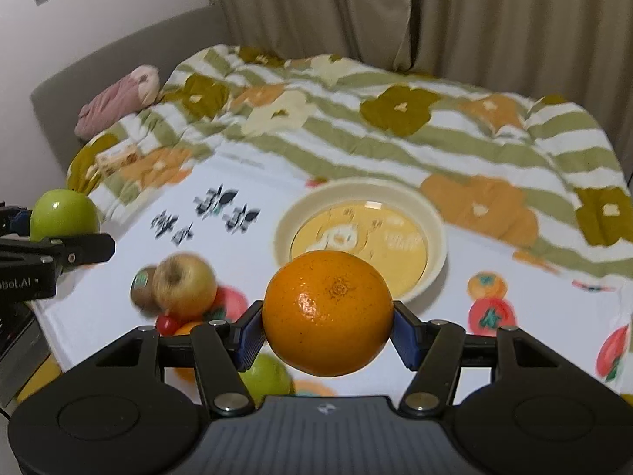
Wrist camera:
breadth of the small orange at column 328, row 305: 5.0 cm.
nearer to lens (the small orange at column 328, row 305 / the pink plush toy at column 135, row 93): The small orange.
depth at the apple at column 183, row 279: 31.4 cm.
